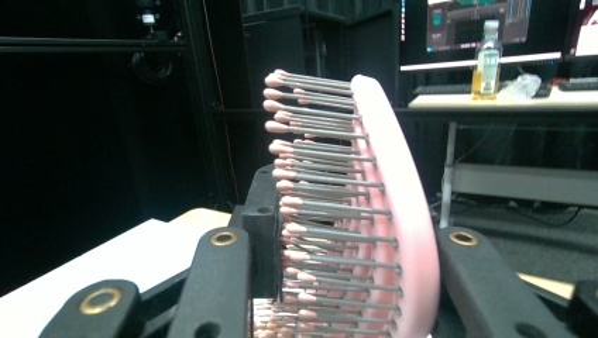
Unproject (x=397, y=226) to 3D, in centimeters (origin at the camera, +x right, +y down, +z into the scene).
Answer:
(2.3, 1.3, 7.0)

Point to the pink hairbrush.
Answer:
[365, 211]

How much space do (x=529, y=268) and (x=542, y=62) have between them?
0.870 metres

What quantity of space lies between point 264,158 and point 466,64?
96.2cm

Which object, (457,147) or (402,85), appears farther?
(457,147)

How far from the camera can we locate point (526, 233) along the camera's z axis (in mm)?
1581

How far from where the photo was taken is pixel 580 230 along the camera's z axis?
157.0 cm

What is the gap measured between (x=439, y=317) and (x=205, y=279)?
5.4 cm

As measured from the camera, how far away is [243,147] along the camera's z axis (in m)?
1.412

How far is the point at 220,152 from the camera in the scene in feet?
4.592

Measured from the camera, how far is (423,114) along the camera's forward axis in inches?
36.95

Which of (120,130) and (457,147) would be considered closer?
(120,130)

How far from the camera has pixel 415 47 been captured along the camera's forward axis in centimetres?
137.5

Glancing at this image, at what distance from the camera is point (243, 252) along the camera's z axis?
70 millimetres

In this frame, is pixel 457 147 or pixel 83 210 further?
pixel 457 147

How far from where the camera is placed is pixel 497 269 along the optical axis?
2.53 inches

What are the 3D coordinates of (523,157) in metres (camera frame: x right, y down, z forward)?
(1.112, -0.059, 1.499)

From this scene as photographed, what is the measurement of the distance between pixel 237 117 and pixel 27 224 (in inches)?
30.74
